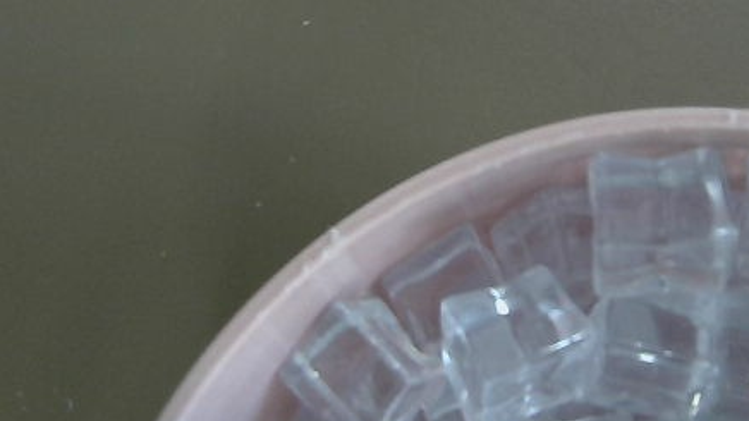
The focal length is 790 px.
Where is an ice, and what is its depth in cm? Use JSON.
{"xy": [662, 208], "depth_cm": 14.6}
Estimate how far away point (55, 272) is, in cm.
22.5
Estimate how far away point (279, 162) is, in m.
0.229
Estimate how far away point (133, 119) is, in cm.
23.0
